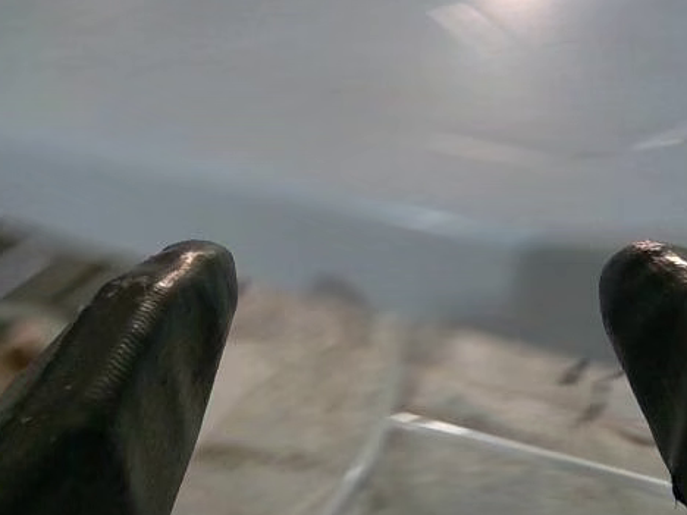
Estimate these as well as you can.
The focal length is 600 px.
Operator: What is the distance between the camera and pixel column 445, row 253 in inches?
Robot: 5.7
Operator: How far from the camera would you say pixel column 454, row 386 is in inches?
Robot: 34.6
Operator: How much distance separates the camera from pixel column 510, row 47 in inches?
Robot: 7.9
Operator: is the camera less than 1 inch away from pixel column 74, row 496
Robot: nope
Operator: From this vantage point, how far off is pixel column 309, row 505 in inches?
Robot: 33.5
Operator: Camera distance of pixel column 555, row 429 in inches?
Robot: 33.3
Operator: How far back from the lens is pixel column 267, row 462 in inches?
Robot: 34.4
